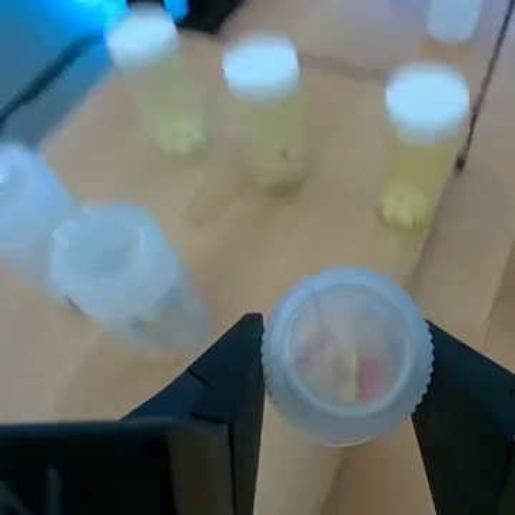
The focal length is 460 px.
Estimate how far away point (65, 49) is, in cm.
181.7
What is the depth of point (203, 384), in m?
0.07
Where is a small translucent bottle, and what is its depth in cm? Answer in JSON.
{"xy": [427, 87], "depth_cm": 14.9}
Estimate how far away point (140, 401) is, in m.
0.17
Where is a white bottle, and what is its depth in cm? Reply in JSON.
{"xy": [461, 27], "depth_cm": 31.5}
